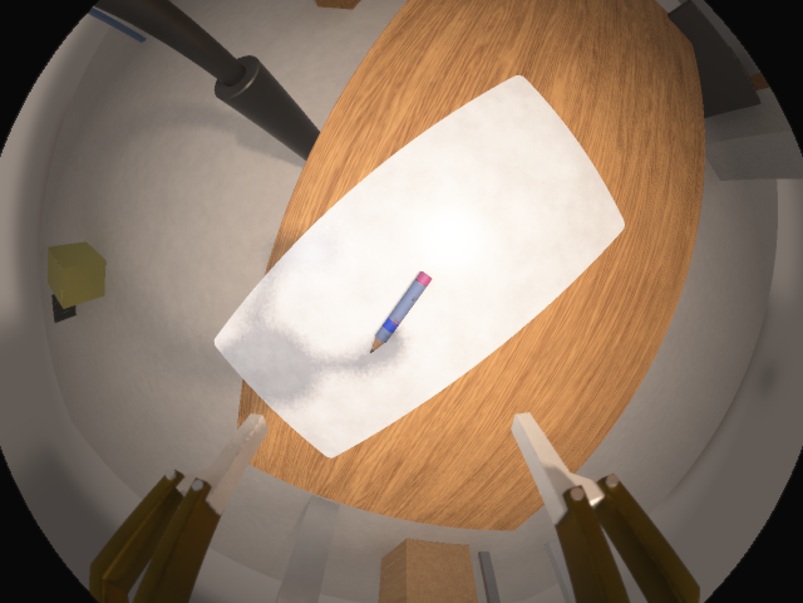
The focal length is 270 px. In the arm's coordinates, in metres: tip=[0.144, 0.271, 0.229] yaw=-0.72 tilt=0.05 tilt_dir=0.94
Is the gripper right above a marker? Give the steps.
Marker: at (402, 309)
Going straight down, the gripper lands at: (399, 299)
Error right in the picture ≈ 0.004 m
Error up in the picture ≈ -0.010 m
Picture right, in the arm's axes = (cos(yaw), sin(yaw)) = (cos(-0.72), sin(-0.72)) = (0.752, -0.659)
Picture up, in the arm's axes = (-sin(yaw), cos(yaw)) = (0.659, 0.752)
Move = error right × picture right + error up × picture up = 0.004 × (0.752, -0.659) + (-0.010) × (0.659, 0.752) = (-0.004, -0.010) m
Target = tip + move = (0.144, 0.271) + (-0.004, -0.010) = (0.140, 0.261) m
Length of the move = √((-0.004)² + (-0.010)²) = 0.011 m
Lined up (within 0.02 m)? 0.011 < 0.02, so yes
